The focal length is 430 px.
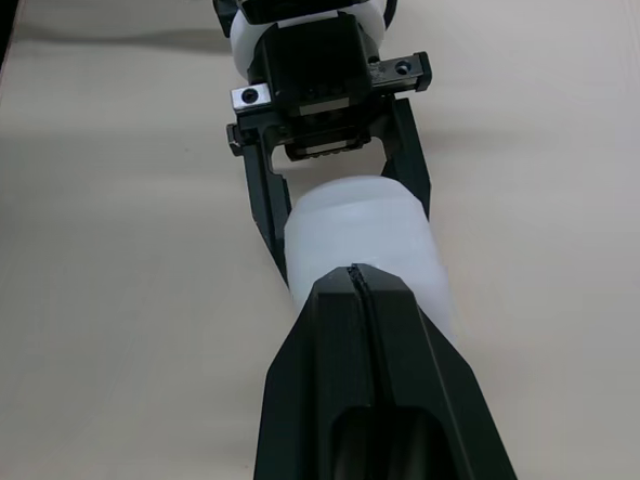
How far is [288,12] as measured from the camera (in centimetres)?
14.2

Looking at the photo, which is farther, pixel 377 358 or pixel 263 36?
pixel 263 36

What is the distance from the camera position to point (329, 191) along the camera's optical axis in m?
0.13

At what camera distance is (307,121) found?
0.544 feet

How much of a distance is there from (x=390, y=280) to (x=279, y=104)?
0.299ft

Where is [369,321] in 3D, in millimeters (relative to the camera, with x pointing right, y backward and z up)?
(8, -68, -13)

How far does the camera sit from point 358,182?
13.3 cm

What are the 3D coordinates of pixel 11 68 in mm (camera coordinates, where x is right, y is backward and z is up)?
(-180, -244, 100)

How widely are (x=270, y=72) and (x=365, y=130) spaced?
0.05 m

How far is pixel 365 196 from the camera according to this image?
12.9 cm

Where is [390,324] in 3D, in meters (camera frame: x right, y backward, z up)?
(0.011, -0.067, -0.013)

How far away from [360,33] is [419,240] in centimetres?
8.0

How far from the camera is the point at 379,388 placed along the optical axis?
60mm

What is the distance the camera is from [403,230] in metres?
0.12

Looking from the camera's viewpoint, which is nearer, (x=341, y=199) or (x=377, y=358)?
(x=377, y=358)

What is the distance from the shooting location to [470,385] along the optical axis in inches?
2.54

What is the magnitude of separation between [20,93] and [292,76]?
0.618 feet

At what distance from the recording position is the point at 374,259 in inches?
4.59

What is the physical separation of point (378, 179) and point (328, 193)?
0.02 meters

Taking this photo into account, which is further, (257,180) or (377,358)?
(257,180)
